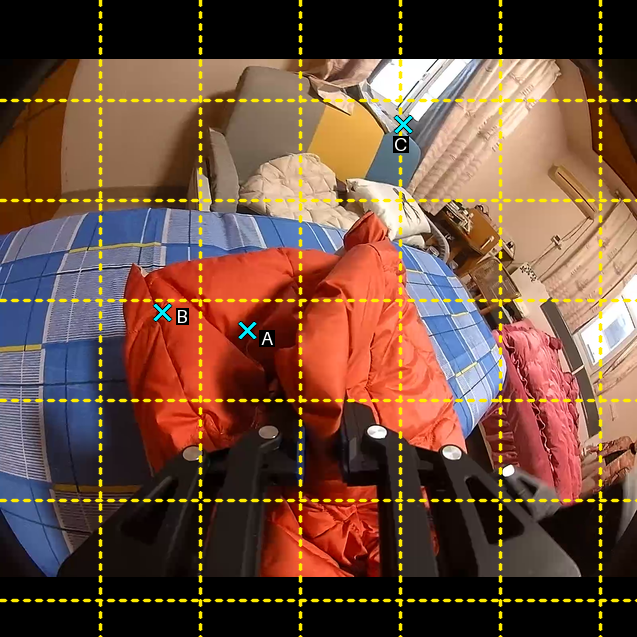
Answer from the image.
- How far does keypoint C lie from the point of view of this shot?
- about 121.0 cm
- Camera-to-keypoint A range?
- about 14.0 cm
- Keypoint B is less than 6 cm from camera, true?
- no
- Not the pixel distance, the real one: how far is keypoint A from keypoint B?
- about 5.1 cm
